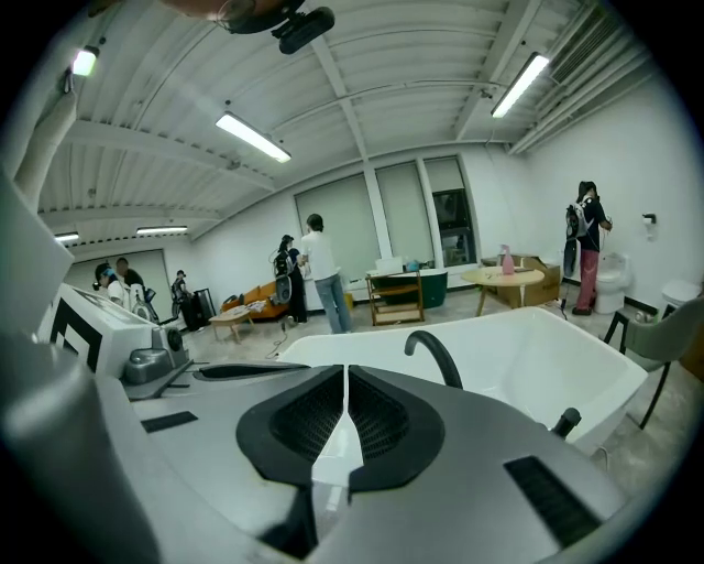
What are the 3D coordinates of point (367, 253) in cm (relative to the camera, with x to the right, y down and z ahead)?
(34.2, -55.3, 313.3)

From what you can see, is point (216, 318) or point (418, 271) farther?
point (216, 318)

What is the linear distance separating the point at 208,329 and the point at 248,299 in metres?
1.334

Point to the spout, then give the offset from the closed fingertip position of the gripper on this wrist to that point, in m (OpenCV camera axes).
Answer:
[435, 354], offset (0.139, 0.057, 0.124)

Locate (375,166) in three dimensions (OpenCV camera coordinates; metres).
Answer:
(0.472, -2.131, 2.682)

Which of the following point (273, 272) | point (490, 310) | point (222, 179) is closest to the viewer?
point (490, 310)

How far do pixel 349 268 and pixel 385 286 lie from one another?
110.7 centimetres

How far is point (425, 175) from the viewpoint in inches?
100.26

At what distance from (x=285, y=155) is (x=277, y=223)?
164.1 centimetres

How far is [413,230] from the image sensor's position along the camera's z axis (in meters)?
2.905

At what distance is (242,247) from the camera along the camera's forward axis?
355.2 centimetres

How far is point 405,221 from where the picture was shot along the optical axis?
9.505 feet

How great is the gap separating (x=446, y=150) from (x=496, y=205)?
1363mm

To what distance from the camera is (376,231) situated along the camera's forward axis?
292.6 centimetres

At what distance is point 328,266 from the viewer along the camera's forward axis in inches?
72.13

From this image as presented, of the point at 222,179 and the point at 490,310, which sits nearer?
the point at 490,310

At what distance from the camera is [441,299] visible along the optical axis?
230.9 centimetres

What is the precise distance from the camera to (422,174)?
2545mm
